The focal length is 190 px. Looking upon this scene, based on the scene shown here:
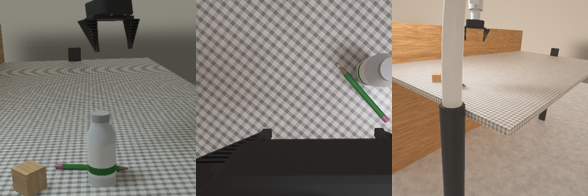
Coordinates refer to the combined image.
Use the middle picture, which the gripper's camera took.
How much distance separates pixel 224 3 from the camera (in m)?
0.368

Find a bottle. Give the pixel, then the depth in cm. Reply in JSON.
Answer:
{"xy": [379, 70], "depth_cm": 22.8}

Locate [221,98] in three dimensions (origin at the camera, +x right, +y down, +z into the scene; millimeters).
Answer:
(-133, 1, 387)

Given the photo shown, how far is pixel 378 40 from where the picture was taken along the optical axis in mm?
335

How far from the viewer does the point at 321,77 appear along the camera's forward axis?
1.170 feet

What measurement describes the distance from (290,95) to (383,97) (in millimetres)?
175

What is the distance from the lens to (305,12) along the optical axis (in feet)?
1.145

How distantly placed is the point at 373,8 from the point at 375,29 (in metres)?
0.038

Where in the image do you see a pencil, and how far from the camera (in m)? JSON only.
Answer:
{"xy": [363, 94], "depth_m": 0.339}

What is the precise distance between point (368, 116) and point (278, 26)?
0.774ft

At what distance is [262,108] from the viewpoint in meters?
0.378

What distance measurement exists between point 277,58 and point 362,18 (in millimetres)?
169

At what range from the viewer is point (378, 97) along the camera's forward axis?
0.345m

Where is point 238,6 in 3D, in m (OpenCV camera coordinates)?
(-0.098, -0.164, 0.365)

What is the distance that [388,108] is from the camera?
1.130 ft

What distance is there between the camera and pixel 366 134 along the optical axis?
35.5 cm
